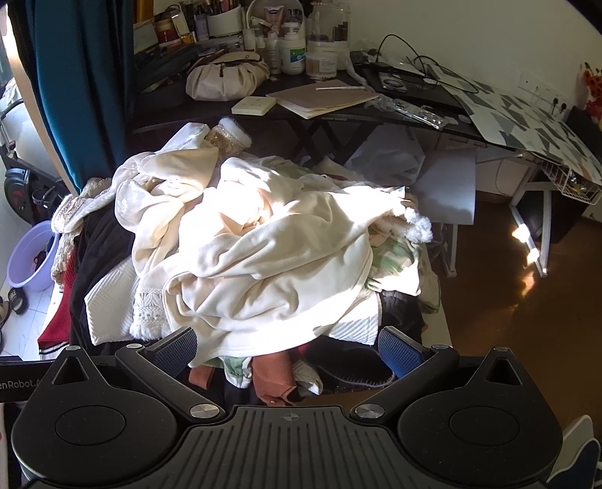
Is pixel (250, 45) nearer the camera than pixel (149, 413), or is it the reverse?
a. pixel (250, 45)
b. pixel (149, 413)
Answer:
b
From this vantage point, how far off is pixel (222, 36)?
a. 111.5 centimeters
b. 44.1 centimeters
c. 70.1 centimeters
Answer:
c
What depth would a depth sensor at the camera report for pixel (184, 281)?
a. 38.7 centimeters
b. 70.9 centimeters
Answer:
a
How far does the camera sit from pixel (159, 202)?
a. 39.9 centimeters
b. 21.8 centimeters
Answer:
a
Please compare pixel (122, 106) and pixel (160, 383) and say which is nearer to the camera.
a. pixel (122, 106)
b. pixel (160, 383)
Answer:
b
